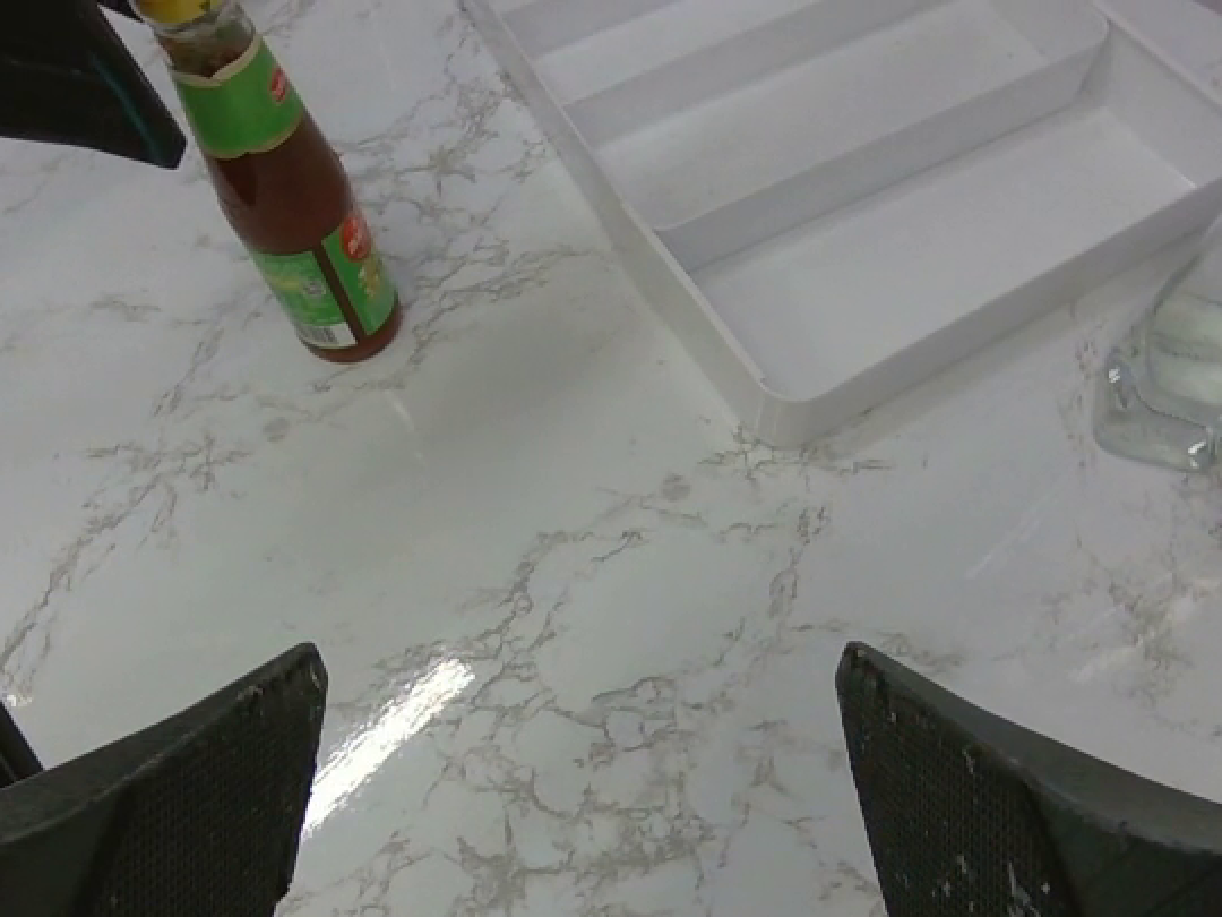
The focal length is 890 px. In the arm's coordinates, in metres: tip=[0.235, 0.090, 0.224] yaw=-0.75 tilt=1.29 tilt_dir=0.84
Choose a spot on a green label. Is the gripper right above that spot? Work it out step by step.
Green label: pixel (243, 112)
Going straight down, the gripper lands at: (618, 827)
Error right in the image ≈ -0.123 m
Error up in the image ≈ 0.226 m
Image right, in the arm's axes = (cos(yaw), sin(yaw)) = (cos(-0.75), sin(-0.75)) = (0.732, -0.682)
Image up, in the arm's axes = (-sin(yaw), cos(yaw)) = (0.682, 0.732)
Move = error right × image right + error up × image up = -0.123 × (0.732, -0.682) + 0.226 × (0.682, 0.732) = (0.064, 0.249) m
Target = tip + move = (0.235, 0.090) + (0.064, 0.249) = (0.299, 0.339) m
Length of the move = √(0.064² + 0.249²) = 0.257 m
Lined up (within 0.02 m)? 0.257 ≥ 0.02, so no
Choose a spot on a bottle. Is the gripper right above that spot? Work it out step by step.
Bottle: pixel (279, 175)
Going straight down, the gripper lands at: (618, 827)
Error right in the image ≈ -0.121 m
Error up in the image ≈ 0.226 m
Image right, in the arm's axes = (cos(yaw), sin(yaw)) = (cos(-0.75), sin(-0.75)) = (0.732, -0.682)
Image up, in the arm's axes = (-sin(yaw), cos(yaw)) = (0.682, 0.732)
Move = error right × image right + error up × image up = -0.121 × (0.732, -0.682) + 0.226 × (0.682, 0.732) = (0.066, 0.248) m
Target = tip + move = (0.235, 0.090) + (0.066, 0.248) = (0.301, 0.338) m
Length of the move = √(0.066² + 0.248²) = 0.257 m
Lined up (within 0.02 m)? 0.257 ≥ 0.02, so no
